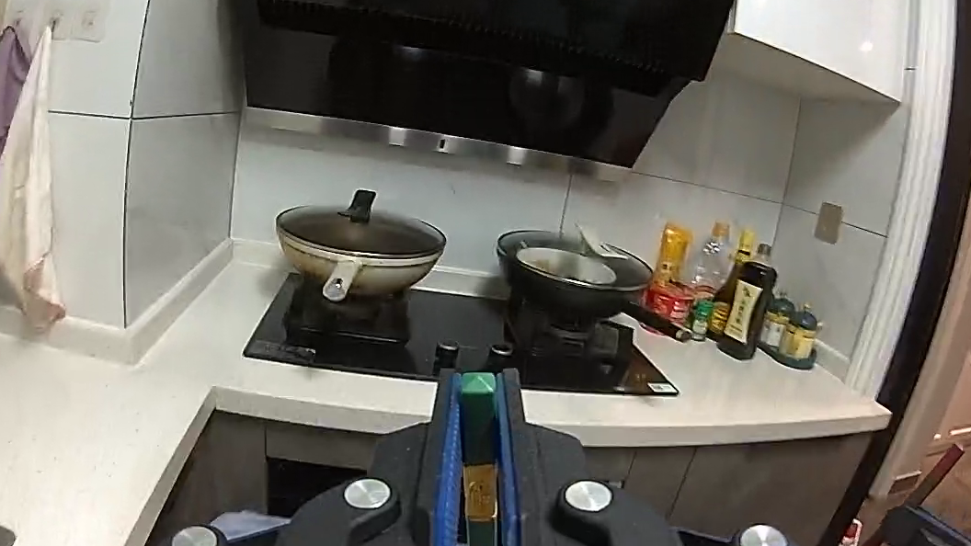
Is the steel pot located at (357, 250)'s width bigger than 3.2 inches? Yes.
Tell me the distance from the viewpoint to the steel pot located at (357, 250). 95.0 centimeters.
